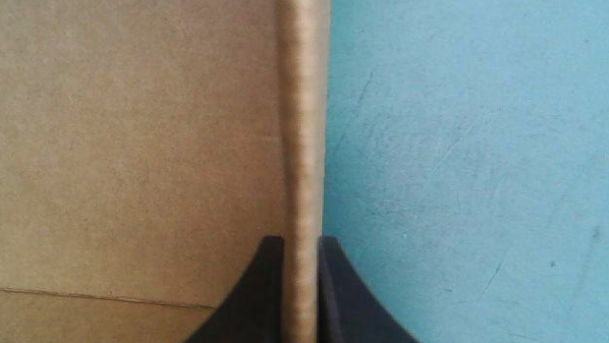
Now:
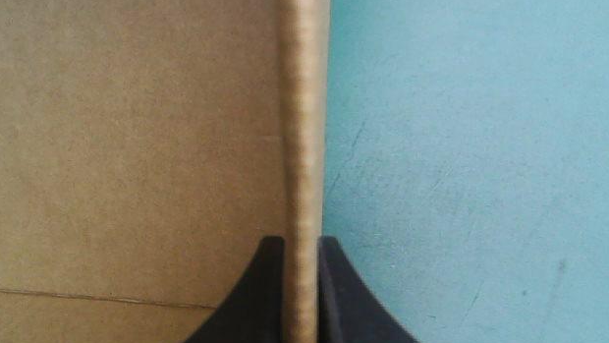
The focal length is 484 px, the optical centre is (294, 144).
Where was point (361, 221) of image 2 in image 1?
[370, 186]
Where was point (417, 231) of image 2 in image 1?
[433, 196]
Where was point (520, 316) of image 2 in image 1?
[547, 290]
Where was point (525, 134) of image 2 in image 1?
[559, 82]
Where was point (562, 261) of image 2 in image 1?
[597, 228]
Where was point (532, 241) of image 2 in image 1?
[564, 206]
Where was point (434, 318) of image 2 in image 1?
[451, 292]
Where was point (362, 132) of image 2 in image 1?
[370, 84]
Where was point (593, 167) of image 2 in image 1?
out of view
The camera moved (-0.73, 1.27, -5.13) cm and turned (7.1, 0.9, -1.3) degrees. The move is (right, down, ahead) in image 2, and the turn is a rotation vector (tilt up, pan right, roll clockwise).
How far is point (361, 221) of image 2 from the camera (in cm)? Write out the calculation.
Same point in image 1: (370, 186)
Lens distortion: small
With the camera's turn undone = (370, 186) rotated by (-7.1, -0.9, 1.3) degrees = (362, 249)
Shift in y = 249 - 221 = 28 px
Pixels from centre = 249 - 144 = 105 px
Depth = (focal length * move down - pixels from centre * move ahead) / shift = (484 * 1.27 - 105 * (-5.13)) / 28 = (614.68 - (-538.65)) / 28 = 1153.33 / 28 = 41.2 cm
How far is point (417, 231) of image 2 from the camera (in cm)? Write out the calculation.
Same point in image 1: (433, 196)
Lens distortion: small
With the camera's turn undone = (433, 196) rotated by (-7.1, -0.9, 1.3) degrees = (426, 261)
Shift in y = 261 - 231 = 30 px
Pixels from centre = 261 - 144 = 117 px
Depth = (focal length * move down - pixels from centre * move ahead) / shift = (484 * 1.27 - 117 * (-5.13)) / 30 = (614.68 - (-600.21)) / 30 = 1214.89 / 30 = 40.5 cm
